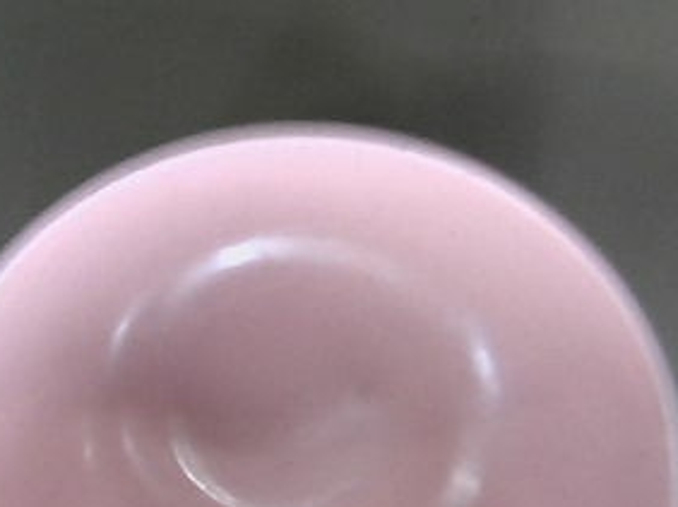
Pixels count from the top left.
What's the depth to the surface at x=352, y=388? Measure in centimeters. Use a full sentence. The distance between the lens and the surface at x=352, y=388 is 23.3 centimeters.
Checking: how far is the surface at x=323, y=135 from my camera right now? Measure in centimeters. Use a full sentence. The camera is separated from the surface at x=323, y=135 by 17.8 centimeters.
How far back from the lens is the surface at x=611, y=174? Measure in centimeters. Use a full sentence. Measured from the camera, the surface at x=611, y=174 is 23.6 centimeters away.
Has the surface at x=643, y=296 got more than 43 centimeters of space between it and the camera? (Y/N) N
